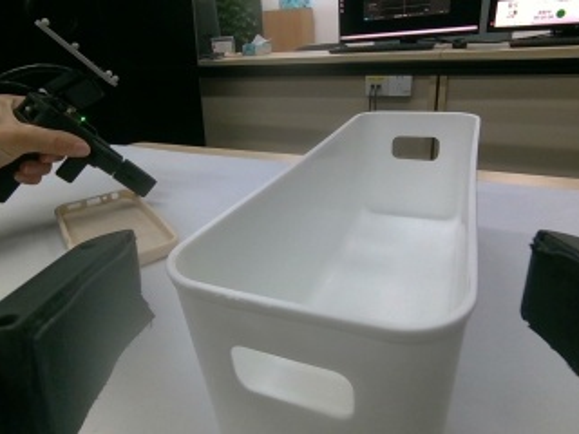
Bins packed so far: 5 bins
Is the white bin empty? Yes, nothing can be seen inside the white bin.
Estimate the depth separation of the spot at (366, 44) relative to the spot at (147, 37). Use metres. about 0.35m
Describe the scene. A white plastic bin with handle holes stands on a pale table between two dark gripper fingers. To the left, a hand holds a black device near a beige, tray-like case. Behind the table is a desk with computer screens and a plant in the background.
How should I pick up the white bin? Grip it by the rim or the handle holes at its ends and lift it evenly.
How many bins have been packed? 5 bins
